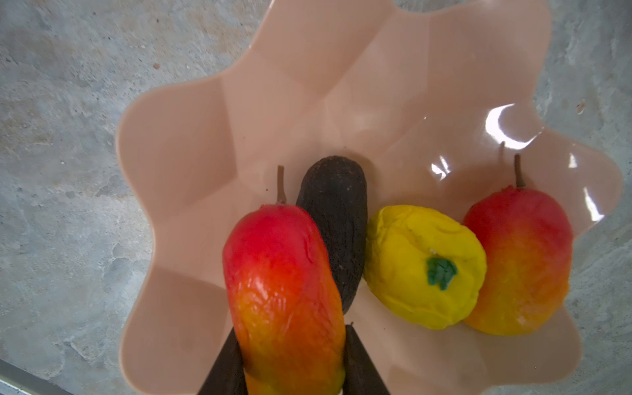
Treated as a south-up map, would the dark avocado lie to the south of the bumpy yellow citrus? Answer: Yes
Trimming the image from the bottom edge upward, which of the dark avocado or the bumpy yellow citrus stays visible longer? Answer: The dark avocado
If I draw an arrow from the gripper to the bumpy yellow citrus, does it point left or right? Answer: Right
Before grasping, the arm should get the bumpy yellow citrus into the image centre. Should the camera yaw left or right? Answer: Right
